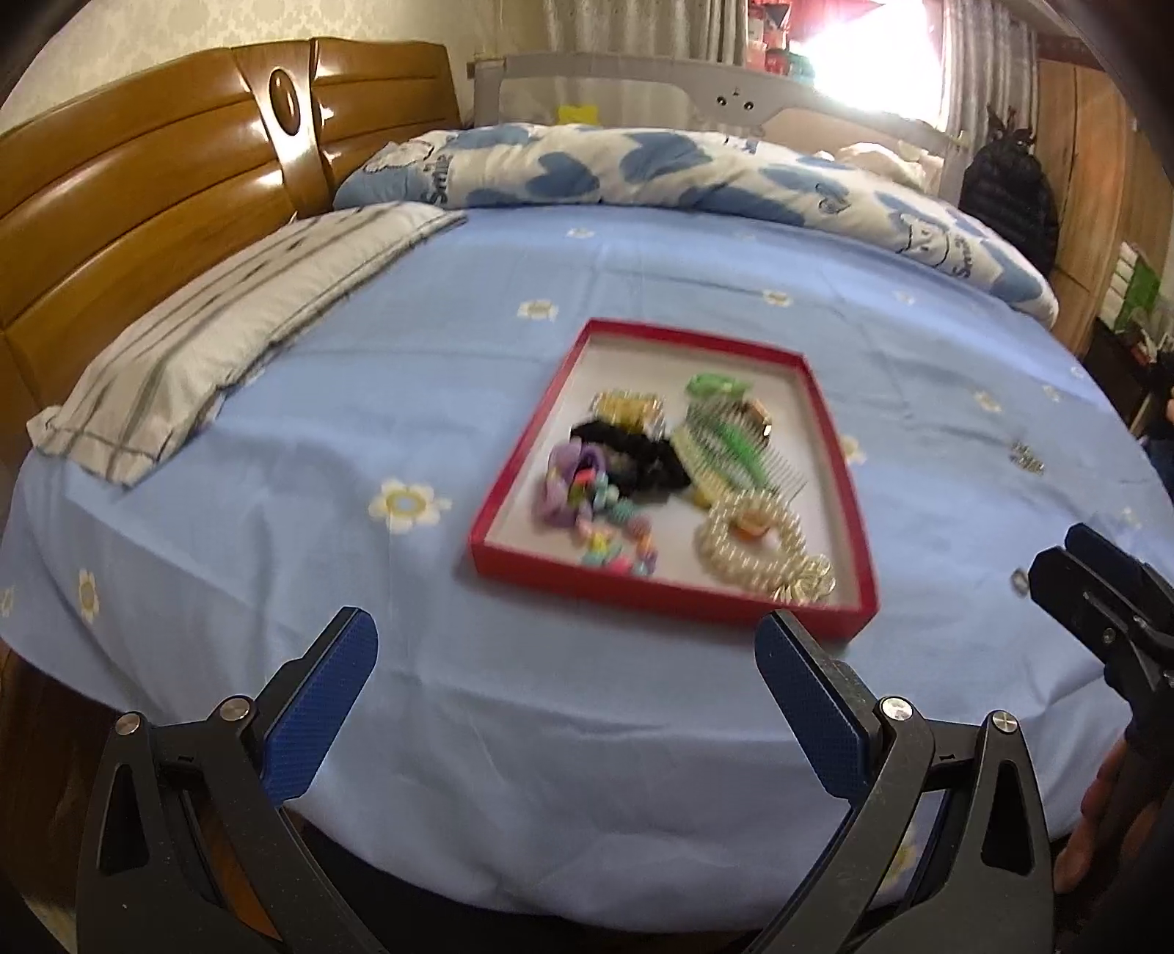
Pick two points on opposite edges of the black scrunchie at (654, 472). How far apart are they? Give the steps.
Actual size ~ 6.0 cm
Edge pixels: (604, 420), (665, 493)
Size in the image = sqrt((665 - 604)**2 + (493 - 420)**2) = 95 px
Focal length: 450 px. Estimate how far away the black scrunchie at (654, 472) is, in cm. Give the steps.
Distance from the camera = focal length * actual size / size in the image = 450 * 6.0 / 95 = 28.4 cm
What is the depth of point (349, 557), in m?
0.236
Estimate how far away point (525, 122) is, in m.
1.340
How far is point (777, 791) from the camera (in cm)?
14.8
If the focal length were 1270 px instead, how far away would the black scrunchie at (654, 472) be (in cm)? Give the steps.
Distance from the camera = focal length * actual size / size in the image = 1270 * 6.0 / 95 = 80.2 cm
